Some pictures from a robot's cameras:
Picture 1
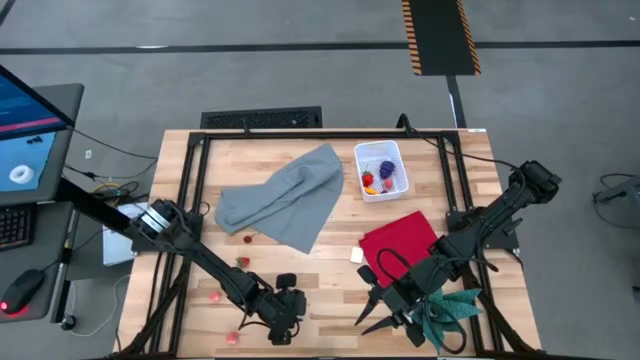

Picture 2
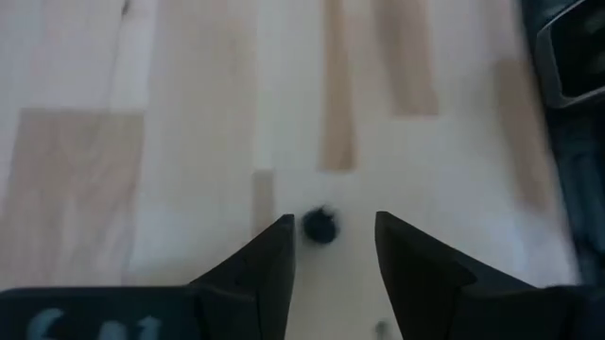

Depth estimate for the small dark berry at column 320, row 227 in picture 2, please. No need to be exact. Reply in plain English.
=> The depth at the small dark berry at column 320, row 227 in picture 2 is 12 cm.
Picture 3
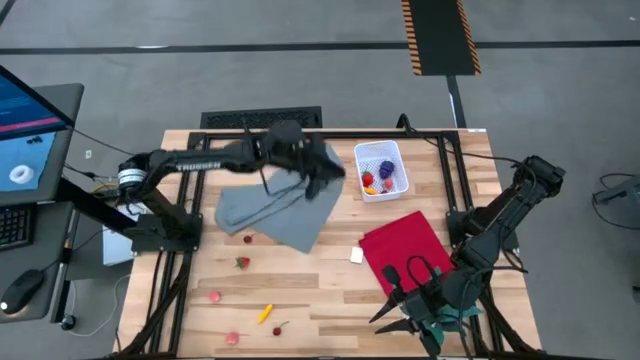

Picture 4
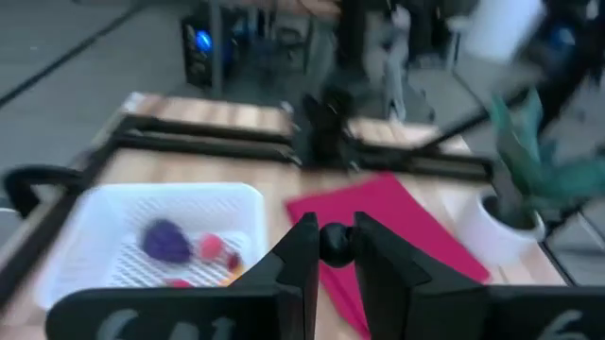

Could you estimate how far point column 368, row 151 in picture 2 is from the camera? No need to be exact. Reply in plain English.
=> The depth at point column 368, row 151 in picture 2 is 13 cm.
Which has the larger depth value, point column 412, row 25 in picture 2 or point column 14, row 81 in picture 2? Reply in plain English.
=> For point column 412, row 25 in picture 2 versus point column 14, row 81 in picture 2, the deeper object is point column 412, row 25 in picture 2.
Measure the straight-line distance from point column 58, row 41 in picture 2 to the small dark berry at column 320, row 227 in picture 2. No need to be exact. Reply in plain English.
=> The small dark berry at column 320, row 227 in picture 2 lies at a distance from point column 58, row 41 in picture 2 of about 14 cm.
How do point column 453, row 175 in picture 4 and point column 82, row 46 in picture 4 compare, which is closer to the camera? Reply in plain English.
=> Between point column 453, row 175 in picture 4 and point column 82, row 46 in picture 4, the lens is nearest to point column 453, row 175 in picture 4.
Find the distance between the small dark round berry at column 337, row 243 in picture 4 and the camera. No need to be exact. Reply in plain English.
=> The small dark round berry at column 337, row 243 in picture 4 sits 10 cm from the camera.
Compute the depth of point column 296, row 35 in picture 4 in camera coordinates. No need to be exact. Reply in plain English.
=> The distance between the lens and point column 296, row 35 in picture 4 is 293 cm.
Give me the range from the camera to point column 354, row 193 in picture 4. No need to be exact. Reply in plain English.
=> From the lens, point column 354, row 193 in picture 4 is about 52 cm away.
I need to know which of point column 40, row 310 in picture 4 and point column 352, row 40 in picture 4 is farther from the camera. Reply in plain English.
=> Between point column 40, row 310 in picture 4 and point column 352, row 40 in picture 4, the one lying at greater depth is point column 352, row 40 in picture 4.
